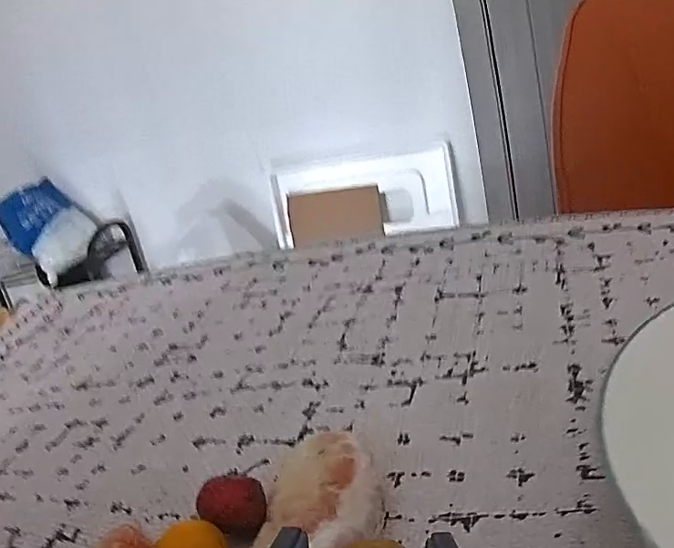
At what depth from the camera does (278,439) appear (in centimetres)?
27.4

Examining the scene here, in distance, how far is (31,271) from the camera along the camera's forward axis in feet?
6.307

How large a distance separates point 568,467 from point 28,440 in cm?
26.6

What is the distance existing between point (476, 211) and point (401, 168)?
22.0cm

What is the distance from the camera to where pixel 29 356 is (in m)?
0.443

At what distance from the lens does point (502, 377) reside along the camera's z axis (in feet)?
0.912

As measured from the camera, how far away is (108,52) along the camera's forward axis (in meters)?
1.774

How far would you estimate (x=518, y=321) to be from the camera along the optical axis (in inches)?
12.79

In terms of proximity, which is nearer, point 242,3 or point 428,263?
point 428,263

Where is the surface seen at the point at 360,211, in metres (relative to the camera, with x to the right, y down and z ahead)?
(0.060, -0.162, 1.743)

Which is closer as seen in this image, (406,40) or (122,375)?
(122,375)

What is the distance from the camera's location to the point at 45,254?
1815 mm

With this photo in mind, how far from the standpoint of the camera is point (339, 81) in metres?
1.679

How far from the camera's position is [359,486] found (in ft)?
0.702

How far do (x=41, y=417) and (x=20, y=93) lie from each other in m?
1.839

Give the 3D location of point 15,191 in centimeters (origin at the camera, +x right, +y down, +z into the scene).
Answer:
(-103.2, -29.7, 201.9)

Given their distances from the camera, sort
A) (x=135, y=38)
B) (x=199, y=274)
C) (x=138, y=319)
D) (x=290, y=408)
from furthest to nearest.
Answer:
1. (x=135, y=38)
2. (x=199, y=274)
3. (x=138, y=319)
4. (x=290, y=408)

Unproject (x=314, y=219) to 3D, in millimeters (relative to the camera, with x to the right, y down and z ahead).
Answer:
(-59, -143, 1775)

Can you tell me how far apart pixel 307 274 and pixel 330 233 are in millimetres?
1322

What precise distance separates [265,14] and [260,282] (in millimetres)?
1373

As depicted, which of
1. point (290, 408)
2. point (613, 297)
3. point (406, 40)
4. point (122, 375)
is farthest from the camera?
point (406, 40)

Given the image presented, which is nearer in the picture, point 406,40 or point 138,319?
point 138,319

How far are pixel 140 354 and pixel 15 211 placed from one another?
1.646 metres
